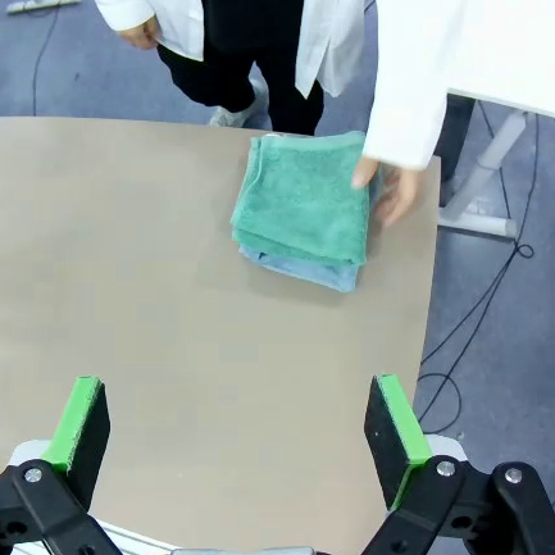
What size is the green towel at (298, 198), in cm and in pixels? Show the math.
Physical span ≈ 15.9 cm
Edge pixels: (239, 198), (368, 198)
Apparent span = 368 - 239 = 129 px
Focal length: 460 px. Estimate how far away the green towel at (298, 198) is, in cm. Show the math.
Depth = focal length * physical span / apparent span = 460 * 15.9 / 129 = 56.7 cm
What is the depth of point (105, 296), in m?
0.649
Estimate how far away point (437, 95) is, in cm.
46.5
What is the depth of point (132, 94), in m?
1.802
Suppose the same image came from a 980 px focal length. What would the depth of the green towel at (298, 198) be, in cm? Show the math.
Depth = focal length * physical span / apparent span = 980 * 15.9 / 129 = 120.8 cm
